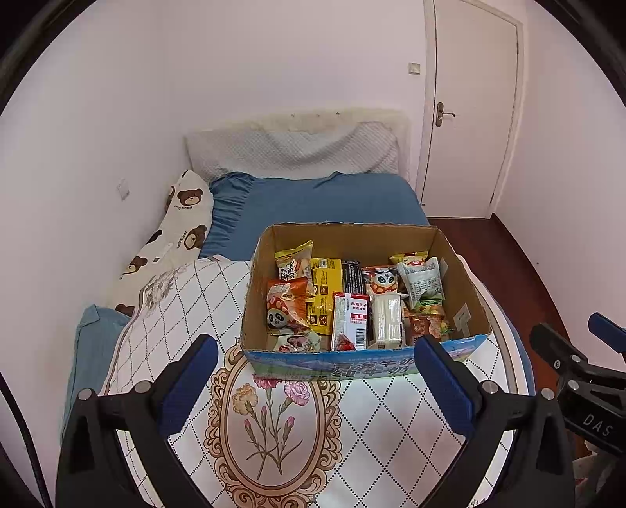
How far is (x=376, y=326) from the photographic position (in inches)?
13.64

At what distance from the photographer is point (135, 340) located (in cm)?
39.1

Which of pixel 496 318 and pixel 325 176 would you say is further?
pixel 325 176

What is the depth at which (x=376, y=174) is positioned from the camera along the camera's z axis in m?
1.47

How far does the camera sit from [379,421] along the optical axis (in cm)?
27.3

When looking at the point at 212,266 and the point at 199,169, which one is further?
the point at 199,169

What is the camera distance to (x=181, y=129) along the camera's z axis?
1.28m

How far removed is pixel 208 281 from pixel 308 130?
1248 mm

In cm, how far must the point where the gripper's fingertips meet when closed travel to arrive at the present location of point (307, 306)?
25.1

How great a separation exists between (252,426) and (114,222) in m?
1.09

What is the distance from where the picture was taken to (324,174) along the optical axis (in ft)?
4.95

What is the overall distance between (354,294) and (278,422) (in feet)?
0.76

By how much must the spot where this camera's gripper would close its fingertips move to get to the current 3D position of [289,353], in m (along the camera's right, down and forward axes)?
(-0.026, 0.059, 0.114)

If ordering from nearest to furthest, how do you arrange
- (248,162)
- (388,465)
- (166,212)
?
1. (388,465)
2. (166,212)
3. (248,162)

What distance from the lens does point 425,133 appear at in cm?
136.0

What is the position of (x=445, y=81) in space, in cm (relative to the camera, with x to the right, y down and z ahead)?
(86.1, -121.1, 105.4)

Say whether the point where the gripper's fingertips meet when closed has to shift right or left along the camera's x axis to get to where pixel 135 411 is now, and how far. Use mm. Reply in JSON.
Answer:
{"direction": "left", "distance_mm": 57}

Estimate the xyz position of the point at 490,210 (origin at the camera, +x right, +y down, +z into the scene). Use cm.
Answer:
(166.1, -51.6, 177.3)

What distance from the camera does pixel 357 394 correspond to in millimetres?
305

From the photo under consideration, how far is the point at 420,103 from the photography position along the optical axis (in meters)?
1.21

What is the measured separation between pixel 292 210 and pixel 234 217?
1.053 feet

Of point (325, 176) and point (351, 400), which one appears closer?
point (351, 400)

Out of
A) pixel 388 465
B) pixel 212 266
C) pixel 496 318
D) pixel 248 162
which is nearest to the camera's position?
pixel 388 465

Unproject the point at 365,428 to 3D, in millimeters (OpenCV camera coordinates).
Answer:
(71, 225, 269)

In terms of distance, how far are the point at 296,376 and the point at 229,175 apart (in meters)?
1.52

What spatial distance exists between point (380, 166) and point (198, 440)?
1640 millimetres

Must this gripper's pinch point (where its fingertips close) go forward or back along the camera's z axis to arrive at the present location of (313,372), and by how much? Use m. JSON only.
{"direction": "forward", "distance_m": 0.161}
